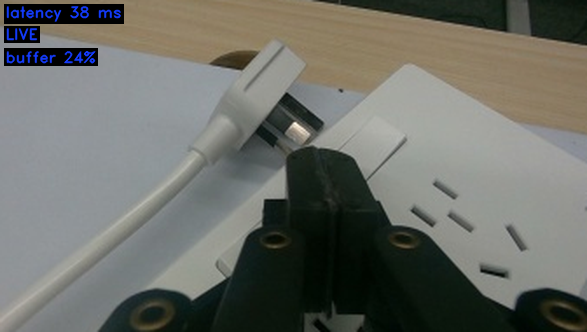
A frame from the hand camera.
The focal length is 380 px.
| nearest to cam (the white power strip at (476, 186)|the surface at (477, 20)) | The white power strip at (476, 186). |
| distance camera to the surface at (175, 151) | 15.5 cm. |
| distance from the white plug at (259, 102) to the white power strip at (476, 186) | 7.3 cm. |
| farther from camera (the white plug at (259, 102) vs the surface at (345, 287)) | The white plug at (259, 102). |
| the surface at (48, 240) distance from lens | 13.2 cm. |
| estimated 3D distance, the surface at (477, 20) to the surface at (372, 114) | 136.0 cm. |
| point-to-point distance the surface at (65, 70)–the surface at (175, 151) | 7.7 cm. |
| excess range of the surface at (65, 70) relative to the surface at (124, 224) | 6.8 cm. |
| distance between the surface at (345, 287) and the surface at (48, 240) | 11.2 cm. |
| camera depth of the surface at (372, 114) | 13.3 cm. |
